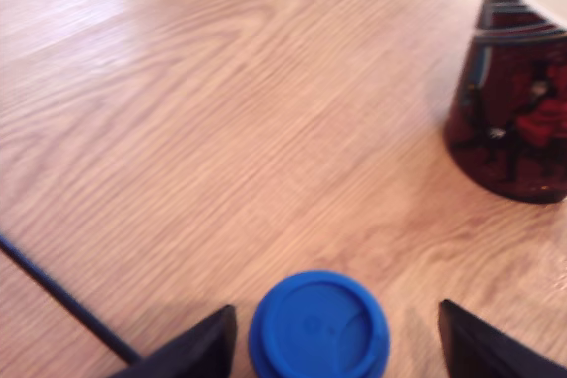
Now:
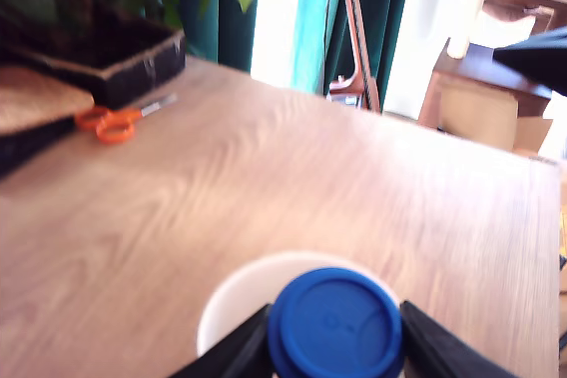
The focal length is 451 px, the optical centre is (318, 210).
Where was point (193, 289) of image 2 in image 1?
[414, 27]
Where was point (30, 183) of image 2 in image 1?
out of view
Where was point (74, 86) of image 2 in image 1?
out of view
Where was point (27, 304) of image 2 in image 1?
[265, 7]
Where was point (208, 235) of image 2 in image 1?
out of view
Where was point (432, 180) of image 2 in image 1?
out of view
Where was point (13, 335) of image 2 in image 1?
[255, 25]
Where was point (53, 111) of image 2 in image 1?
out of view
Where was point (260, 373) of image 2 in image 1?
on the gripper
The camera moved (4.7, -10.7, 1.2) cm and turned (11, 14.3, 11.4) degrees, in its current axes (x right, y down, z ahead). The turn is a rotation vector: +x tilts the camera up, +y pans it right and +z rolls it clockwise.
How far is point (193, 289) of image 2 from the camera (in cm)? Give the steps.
Same point in image 1: (414, 27)
Lens distortion: small
Corrected for the turn = (414, 27) rotated by (-11, -14.3, -11.4) degrees = (271, 120)
Parallax in y = 120 - 289 = -169 px
Pixels from centre = 120 - 210 = -90 px
Depth = (focal length · move down - pixels from centre · move ahead) / parallax = (451 · (-10.7) - (-90) · 1.2) / (-169) = (-4825.7 - (-108)) / (-169) = -4717.7 / (-169) = 27.9 cm
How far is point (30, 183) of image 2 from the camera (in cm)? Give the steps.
Same point in image 1: out of view, so can't triangulate
Depth ≈ 33.3 cm
